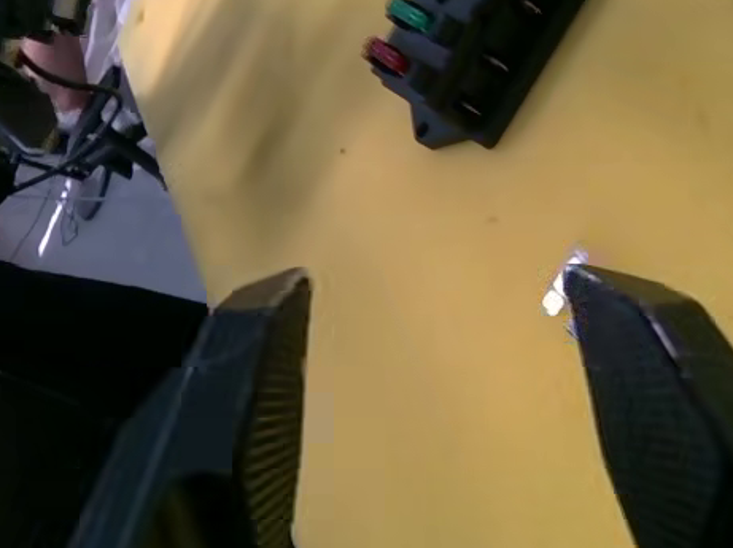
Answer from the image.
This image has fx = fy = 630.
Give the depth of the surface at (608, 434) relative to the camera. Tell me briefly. The depth of the surface at (608, 434) is 8.9 centimetres.
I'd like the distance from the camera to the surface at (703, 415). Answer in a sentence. The distance from the camera to the surface at (703, 415) is 6.3 centimetres.
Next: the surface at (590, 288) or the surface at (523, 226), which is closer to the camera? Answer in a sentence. From the camera's viewpoint, the closer of the surface at (590, 288) and the surface at (523, 226) is the surface at (590, 288).
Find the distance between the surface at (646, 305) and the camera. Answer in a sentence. Along the camera's viewing axis, the surface at (646, 305) is 7.4 centimetres out.
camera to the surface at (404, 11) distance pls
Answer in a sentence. Seen from the camera, the surface at (404, 11) lies at a depth of 19.1 centimetres.
